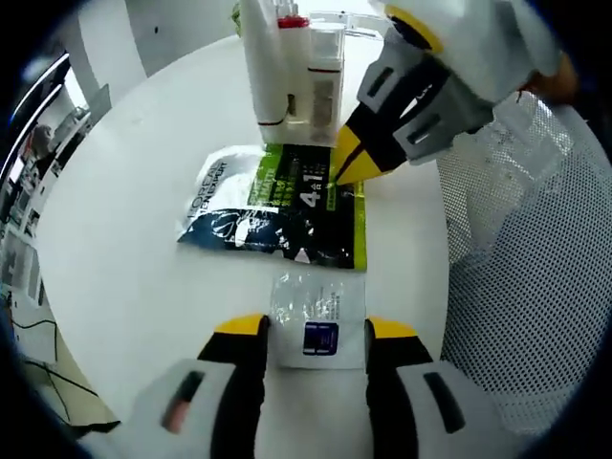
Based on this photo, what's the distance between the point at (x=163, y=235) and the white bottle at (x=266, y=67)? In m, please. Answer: 0.169 m.
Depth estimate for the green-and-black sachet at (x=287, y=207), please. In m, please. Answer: 0.158 m.
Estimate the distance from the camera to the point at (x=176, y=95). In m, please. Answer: 0.313 m.
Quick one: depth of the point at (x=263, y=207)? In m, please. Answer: 0.157 m.
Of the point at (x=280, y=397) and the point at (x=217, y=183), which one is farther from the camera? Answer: The point at (x=217, y=183).
